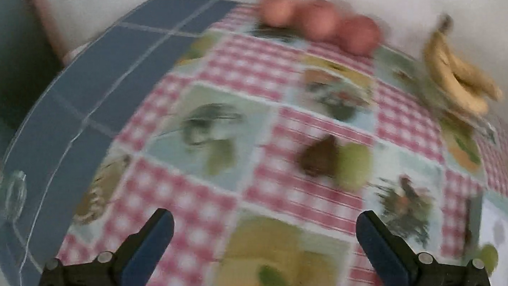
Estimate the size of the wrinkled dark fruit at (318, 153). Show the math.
Physical size ≈ 3.5 cm
Edge pixels: (318, 140), (318, 176)
Size in pixels = 176 - 140 = 36 px
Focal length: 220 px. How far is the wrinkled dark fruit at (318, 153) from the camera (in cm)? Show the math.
Depth = focal length × physical size / size in pixels = 220 × 3.5 / 36 = 21.4 cm
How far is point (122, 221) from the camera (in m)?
0.185
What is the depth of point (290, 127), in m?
0.253
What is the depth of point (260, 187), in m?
0.216
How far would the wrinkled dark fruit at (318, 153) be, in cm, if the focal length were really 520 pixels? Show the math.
Depth = focal length × physical size / size in pixels = 520 × 3.5 / 36 = 50.6 cm
